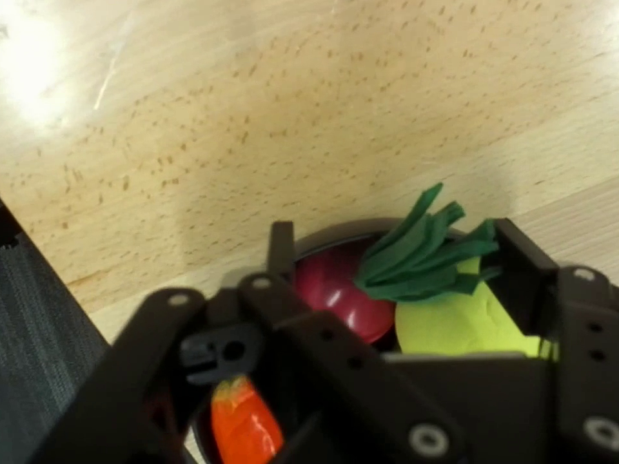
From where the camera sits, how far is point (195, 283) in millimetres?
254

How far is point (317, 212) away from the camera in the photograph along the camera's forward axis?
0.242 m

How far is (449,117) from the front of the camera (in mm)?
226

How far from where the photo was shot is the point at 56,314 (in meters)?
1.231

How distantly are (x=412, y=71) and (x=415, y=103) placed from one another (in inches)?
0.57

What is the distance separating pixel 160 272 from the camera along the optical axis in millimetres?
253

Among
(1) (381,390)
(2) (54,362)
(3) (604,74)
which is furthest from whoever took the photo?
(2) (54,362)

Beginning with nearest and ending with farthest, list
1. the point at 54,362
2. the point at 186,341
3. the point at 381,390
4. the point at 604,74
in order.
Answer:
the point at 381,390 → the point at 186,341 → the point at 604,74 → the point at 54,362

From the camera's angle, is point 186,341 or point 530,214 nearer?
point 186,341

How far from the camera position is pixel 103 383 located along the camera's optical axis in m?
0.086

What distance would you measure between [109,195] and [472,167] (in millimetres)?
182

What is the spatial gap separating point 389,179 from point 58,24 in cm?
16.7

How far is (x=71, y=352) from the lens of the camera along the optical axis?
1267mm

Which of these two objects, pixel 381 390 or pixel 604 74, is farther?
pixel 604 74

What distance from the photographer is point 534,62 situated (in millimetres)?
217

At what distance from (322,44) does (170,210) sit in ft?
0.361

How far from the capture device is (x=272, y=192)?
0.240 m

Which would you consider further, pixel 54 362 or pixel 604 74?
pixel 54 362

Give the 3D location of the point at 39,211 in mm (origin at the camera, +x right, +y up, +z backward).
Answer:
(-136, 10, -244)

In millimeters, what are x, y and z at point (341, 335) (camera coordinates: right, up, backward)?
(6, -19, -89)

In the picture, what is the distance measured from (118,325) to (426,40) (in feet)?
0.713

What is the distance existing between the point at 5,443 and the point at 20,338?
362 millimetres

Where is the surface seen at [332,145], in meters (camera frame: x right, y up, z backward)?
(0.011, 0.042, -0.231)
